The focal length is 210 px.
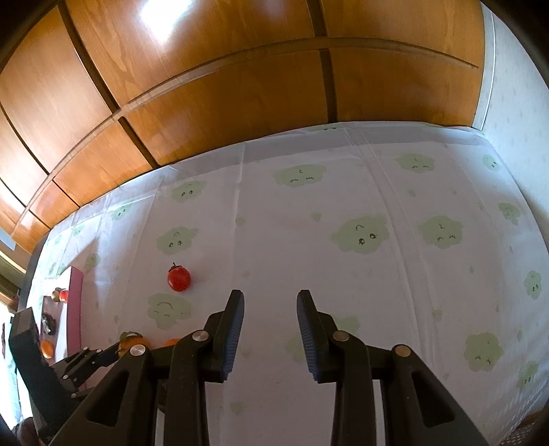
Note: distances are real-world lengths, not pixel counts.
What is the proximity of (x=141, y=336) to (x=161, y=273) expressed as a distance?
0.290 ft

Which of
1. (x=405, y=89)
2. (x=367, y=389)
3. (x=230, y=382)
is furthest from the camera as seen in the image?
(x=405, y=89)

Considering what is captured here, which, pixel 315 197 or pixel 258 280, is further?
pixel 315 197

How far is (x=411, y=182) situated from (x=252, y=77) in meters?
0.29

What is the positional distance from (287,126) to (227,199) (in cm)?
19.1

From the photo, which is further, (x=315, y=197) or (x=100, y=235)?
(x=100, y=235)

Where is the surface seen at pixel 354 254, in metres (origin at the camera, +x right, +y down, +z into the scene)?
(0.088, 0.016, 0.208)

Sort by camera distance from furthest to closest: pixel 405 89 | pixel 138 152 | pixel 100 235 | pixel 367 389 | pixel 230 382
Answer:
pixel 138 152 → pixel 100 235 → pixel 405 89 → pixel 230 382 → pixel 367 389

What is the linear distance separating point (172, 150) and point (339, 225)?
0.36 m

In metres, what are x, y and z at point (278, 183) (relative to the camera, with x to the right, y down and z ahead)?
(0.012, -0.078, 0.284)

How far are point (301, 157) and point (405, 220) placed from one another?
0.18m

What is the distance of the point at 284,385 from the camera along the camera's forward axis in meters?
0.16

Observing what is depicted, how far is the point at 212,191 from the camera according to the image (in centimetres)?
30.6

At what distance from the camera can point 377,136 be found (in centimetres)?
29.6

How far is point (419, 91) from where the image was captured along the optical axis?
0.823 ft

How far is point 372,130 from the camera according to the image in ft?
1.00

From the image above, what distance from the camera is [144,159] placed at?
391 millimetres

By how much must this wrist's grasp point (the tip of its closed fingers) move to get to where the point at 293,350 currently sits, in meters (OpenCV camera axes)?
(0.020, 0.065, 0.045)

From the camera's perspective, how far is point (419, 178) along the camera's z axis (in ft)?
0.78

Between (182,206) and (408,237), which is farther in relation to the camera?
(182,206)

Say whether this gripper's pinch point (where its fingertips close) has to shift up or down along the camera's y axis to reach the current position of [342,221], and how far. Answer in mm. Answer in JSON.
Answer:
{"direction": "up", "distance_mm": 57}

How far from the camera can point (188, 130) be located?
0.35 metres

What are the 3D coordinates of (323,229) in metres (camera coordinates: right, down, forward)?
(0.060, -0.012, 0.232)

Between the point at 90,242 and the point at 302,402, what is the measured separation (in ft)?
1.57

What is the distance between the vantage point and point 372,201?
23.6cm

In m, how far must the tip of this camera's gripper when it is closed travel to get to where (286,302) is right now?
0.08

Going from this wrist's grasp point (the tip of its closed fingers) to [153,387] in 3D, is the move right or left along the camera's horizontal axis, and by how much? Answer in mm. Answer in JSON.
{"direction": "left", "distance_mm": 44}
